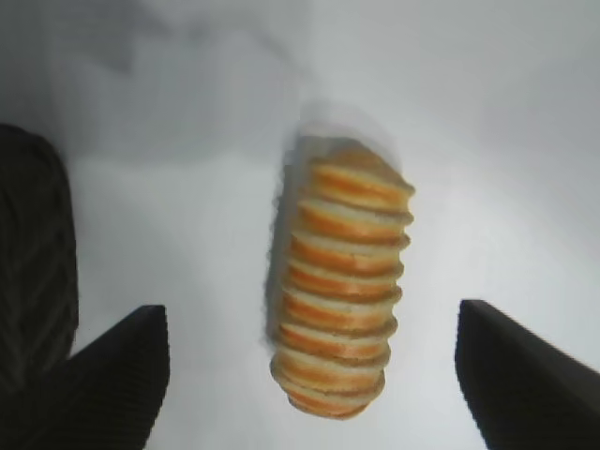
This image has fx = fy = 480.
Is distance camera to the surface at (339, 59) smaller than 3.3 inches?
a: No
b: Yes
a
Is distance camera to the surface at (218, 203) smaller than 10 inches?
a: No
b: Yes
b
Is distance camera to the surface at (221, 350) smaller than 6 inches?
a: No
b: Yes
a
Is distance camera to the surface at (257, 67) smaller than 5.9 inches?
a: Yes
b: No
b
Is distance camera to the surface at (212, 326) smaller than 20 inches?
a: Yes
b: No
a
Is distance camera to the surface at (82, 382) smaller than 2 inches?
a: Yes
b: No
b
Guess how far the surface at (196, 243) is from the lens.
a: 6 inches
b: 13 inches
c: 9 inches
c
How far is the surface at (221, 350) away from the surface at (82, 382)?
a: 11 inches
b: 6 inches
b
